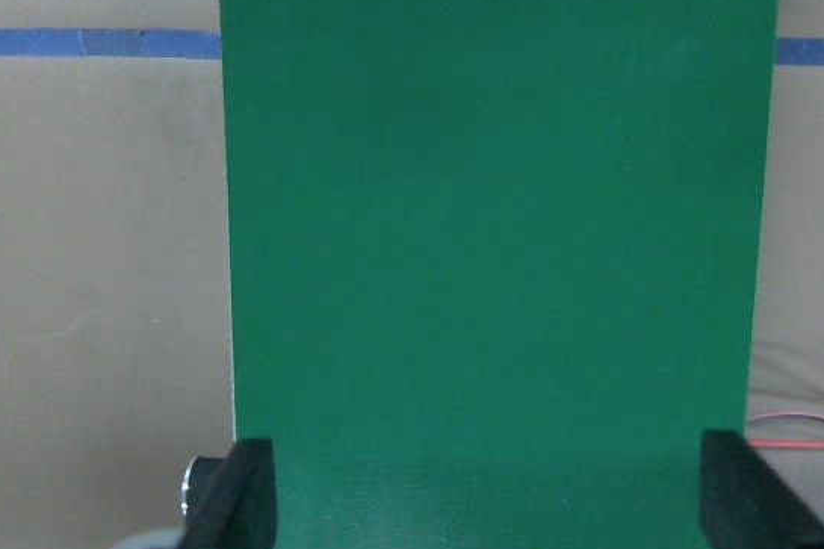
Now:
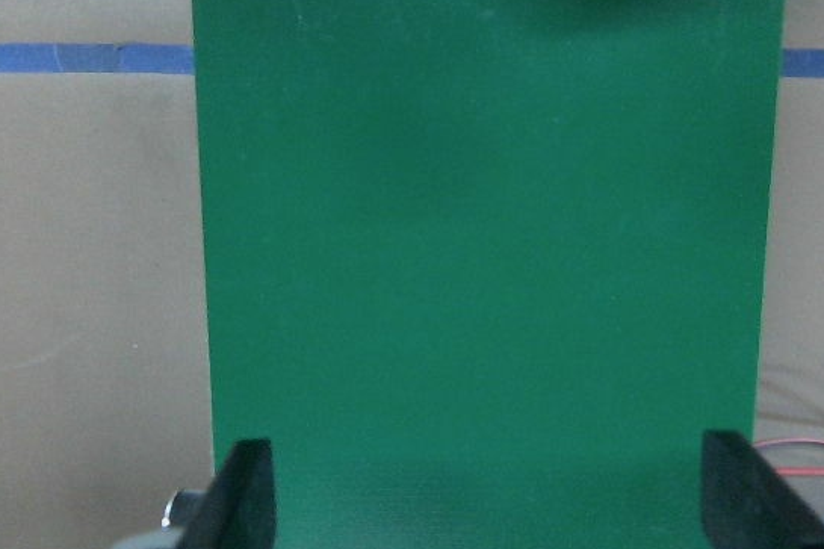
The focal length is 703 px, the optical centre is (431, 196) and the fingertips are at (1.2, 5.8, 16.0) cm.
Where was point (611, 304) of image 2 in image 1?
[611, 287]
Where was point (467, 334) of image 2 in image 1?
[473, 319]
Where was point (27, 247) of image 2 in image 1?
[51, 224]
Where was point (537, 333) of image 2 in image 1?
[539, 317]
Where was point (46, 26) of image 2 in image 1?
[71, 11]
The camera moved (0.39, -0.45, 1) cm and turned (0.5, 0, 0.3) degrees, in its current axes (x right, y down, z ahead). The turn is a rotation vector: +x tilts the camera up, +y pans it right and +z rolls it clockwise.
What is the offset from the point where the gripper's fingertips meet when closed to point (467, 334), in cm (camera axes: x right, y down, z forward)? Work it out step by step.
In image 1: (473, 319)
Lens distortion: small
Without the rotation = (473, 319) rotated by (-0.5, 0, -0.3) degrees = (474, 325)
Disparity in y = 325 − 334 = -9 px, too small to triangulate
Depth ≈ 19.0 cm
Right of the camera = (x − centre x) × depth ÷ focal length = (467 − 431) × 19.0 ÷ 703 = 1.0 cm
Down from the camera = (y − centre y) × depth ÷ focal length = (334 − 196) × 19.0 ÷ 703 = 3.7 cm
Offset = (right, down, depth) − fingertips = (1.0, 3.7, 19.0) − (1.2, 5.8, 16.0) = (-0.2, -2.1, 3.0) cm
Between the fingers? no
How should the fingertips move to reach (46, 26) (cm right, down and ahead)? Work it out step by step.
In image 1: (71, 11)
Lens distortion: small
Without the rotation = (71, 11) rotated by (-0.5, 0, -0.3) degrees = (71, 19)
Disparity in x = 71 − 46 = 25 px
Pixels from centre = 71 − 431 = -360 px
Depth = (focal length × move right − pixels from centre × move ahead) ÷ disparity = (703 × 0.39 − (-360) × 1) ÷ 25 = (274.17 − (-360)) ÷ 25 = 634.17 ÷ 25 = 25.4 cm
Right of the camera = (x − centre x) × depth ÷ focal length = (46 − 431) × 25.4 ÷ 703 = -13.9 cm
Down from the camera = (y − centre y) × depth ÷ focal length = (26 − 196) × 25.4 ÷ 703 = -6.1 cm
Offset = (right, down, depth) − fingertips = (-13.9, -6.1, 25.4) − (1.2, 5.8, 16.0) = (-15.1, -11.9, 9.4) cm
Between the fingers? no
